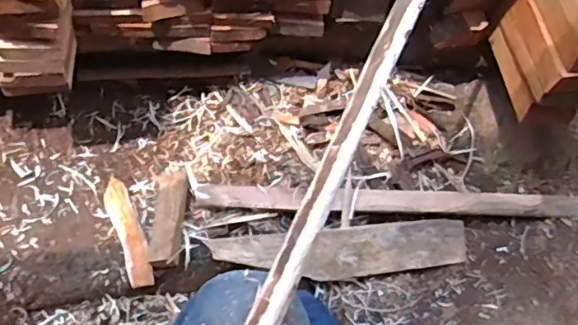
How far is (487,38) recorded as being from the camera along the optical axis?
1.316 m

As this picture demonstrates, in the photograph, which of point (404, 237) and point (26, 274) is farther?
point (404, 237)

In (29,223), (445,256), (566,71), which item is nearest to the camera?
(566,71)

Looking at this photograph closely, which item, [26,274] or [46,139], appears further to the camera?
[46,139]

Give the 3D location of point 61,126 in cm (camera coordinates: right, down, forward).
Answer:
(-53.3, -8.4, 129.3)

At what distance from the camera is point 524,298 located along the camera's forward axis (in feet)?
4.173

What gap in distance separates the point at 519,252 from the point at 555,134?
0.310 m

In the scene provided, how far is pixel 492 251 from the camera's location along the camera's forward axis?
1.374m

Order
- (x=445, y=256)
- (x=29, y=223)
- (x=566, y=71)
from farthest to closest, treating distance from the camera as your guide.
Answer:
(x=445, y=256)
(x=29, y=223)
(x=566, y=71)

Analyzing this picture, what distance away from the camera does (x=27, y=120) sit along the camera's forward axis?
50.55 inches

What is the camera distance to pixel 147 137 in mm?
1315

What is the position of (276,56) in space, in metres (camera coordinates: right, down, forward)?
(-0.031, -0.261, 1.360)

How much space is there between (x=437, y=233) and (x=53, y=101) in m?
0.964

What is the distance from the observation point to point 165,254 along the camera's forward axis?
1.148 m

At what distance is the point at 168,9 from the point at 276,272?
77.5cm

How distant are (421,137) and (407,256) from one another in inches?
12.35

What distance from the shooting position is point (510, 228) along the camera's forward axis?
138.8cm

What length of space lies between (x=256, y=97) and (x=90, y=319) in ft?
2.014

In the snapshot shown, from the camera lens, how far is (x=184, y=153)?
4.309ft

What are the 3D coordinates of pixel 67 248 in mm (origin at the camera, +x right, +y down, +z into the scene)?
(-472, 184, 1180)

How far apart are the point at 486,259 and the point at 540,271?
5.04 inches

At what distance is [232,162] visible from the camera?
129.0 cm

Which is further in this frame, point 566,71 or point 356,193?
point 356,193
